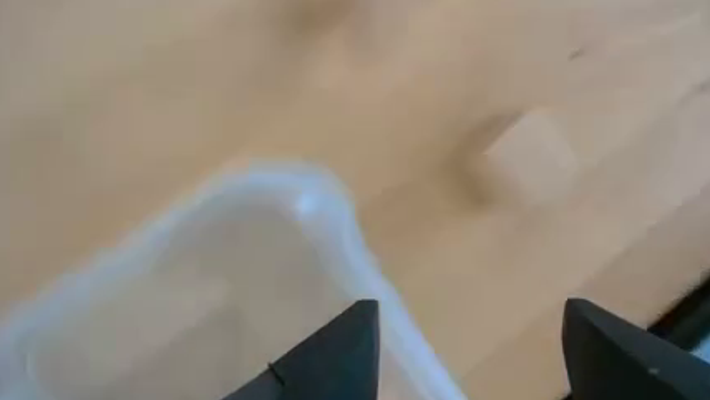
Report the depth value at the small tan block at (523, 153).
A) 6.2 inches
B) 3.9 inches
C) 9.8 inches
C)
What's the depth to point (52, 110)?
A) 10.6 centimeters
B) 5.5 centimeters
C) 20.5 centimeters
C)
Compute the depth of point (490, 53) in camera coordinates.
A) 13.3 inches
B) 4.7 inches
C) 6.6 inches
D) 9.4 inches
D)
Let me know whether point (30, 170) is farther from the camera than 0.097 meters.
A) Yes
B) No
A)
